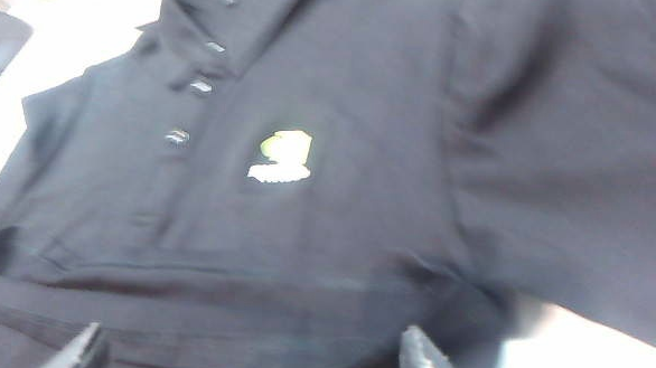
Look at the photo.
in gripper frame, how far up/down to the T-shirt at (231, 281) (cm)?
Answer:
The gripper should go 13.1 centimetres down.
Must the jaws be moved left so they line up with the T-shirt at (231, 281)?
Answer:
Yep
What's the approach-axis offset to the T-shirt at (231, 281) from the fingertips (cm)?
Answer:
14.0 centimetres from the fingertips.
